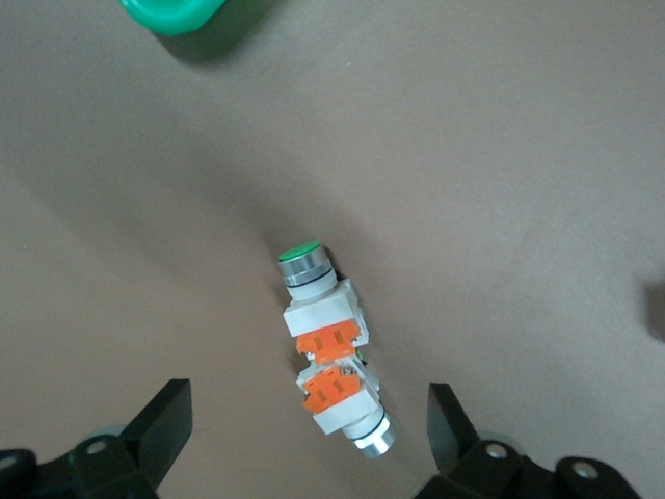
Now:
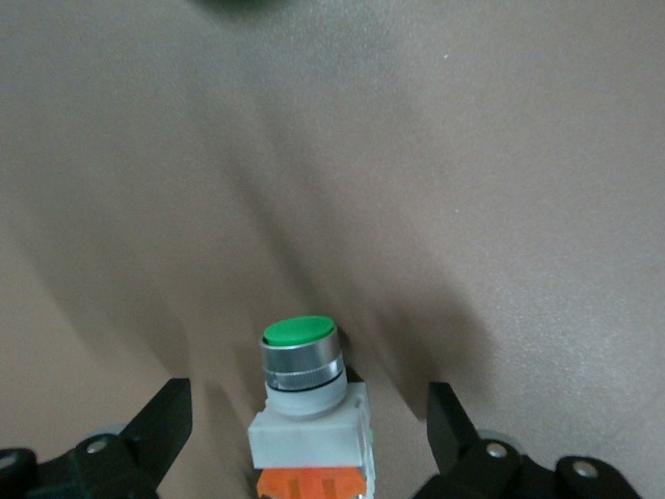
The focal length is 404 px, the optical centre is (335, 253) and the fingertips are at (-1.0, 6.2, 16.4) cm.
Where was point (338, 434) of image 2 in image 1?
[335, 302]
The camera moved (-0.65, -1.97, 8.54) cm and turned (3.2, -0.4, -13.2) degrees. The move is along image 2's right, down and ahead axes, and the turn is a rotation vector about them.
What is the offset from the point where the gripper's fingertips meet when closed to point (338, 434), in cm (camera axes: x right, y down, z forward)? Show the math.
Same point in image 1: (335, 302)
Lens distortion: small
With the camera's turn undone = (335, 302) rotated by (-3.2, 0.4, 13.2) degrees = (324, 324)
Shift in y = 324 − 434 = -110 px
Pixels from centre = 324 − 253 = 71 px
Depth = (focal length × move down − pixels from centre × move ahead) ÷ shift = (404 × (-1.97) − 71 × 8.54) ÷ (-110) = (-795.88 − 606.34) ÷ (-110) = -1402.22 ÷ (-110) = 12.7 cm
Right of the camera = (x − centre x) × depth ÷ focal length = (338 − 335) × 12.7 ÷ 404 = 0.1 cm
Down from the camera = (y − centre y) × depth ÷ focal length = (434 − 253) × 12.7 ÷ 404 = 5.7 cm
From the fingertips = (right, down, depth) − fingertips = (0.1, 5.7, 12.7) − (-1.0, 6.2, 16.4) = (1.1, -0.5, -3.7) cm
Between the fingers? maybe
